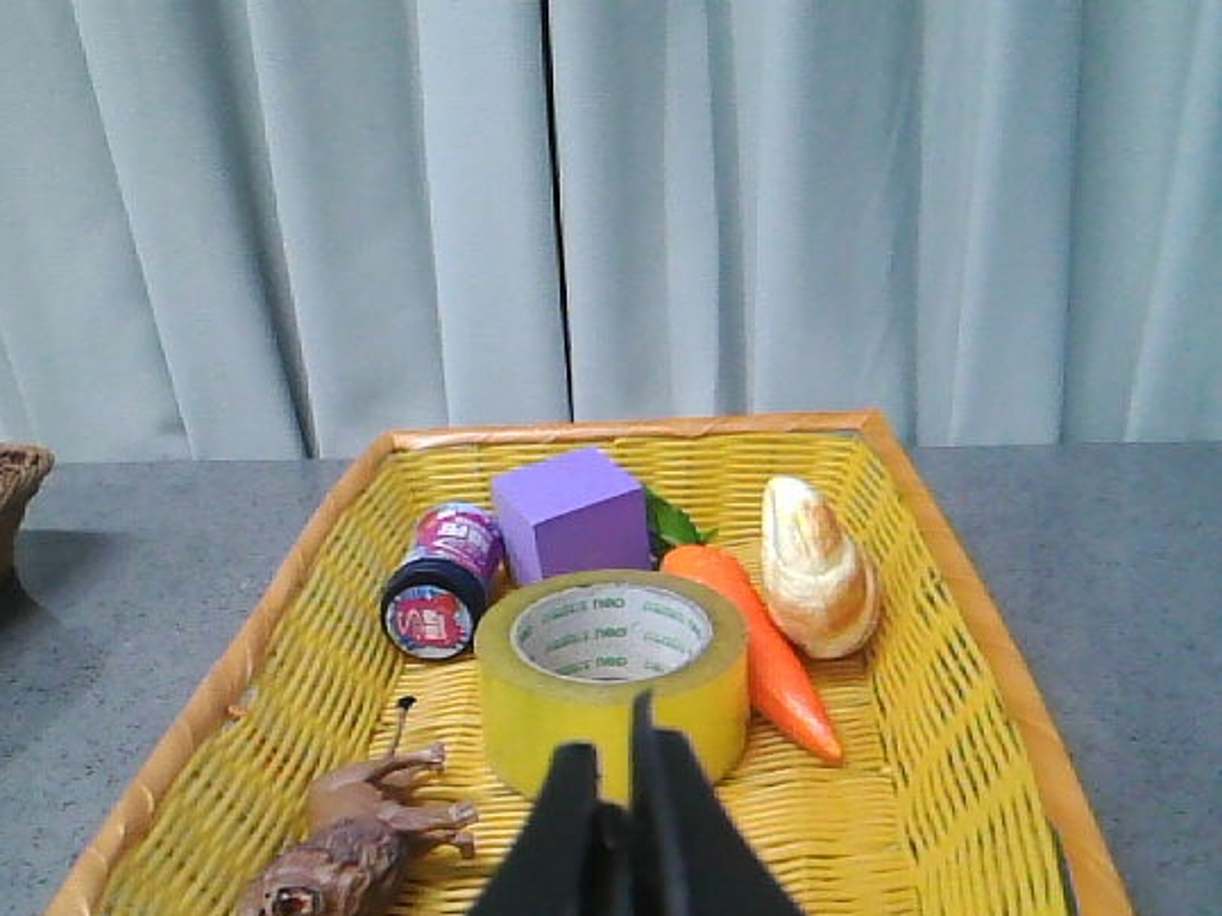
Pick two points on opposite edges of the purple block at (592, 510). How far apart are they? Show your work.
Physical size ≈ 7.1 cm
Endpoints: (501, 523), (645, 504)
Size in pixels = √((645 - 501)² + (523 - 504)²) = 145 px
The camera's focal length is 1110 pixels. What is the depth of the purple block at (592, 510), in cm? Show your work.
Distance = focal length × physical size / size in pixels = 1110 × 7.1 / 145 = 54.4 cm
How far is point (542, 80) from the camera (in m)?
0.681
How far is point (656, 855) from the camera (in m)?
0.089
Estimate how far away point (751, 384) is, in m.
0.762
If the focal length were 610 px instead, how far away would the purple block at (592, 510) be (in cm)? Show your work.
Distance = focal length × physical size / size in pixels = 610 × 7.1 / 145 = 29.9 cm
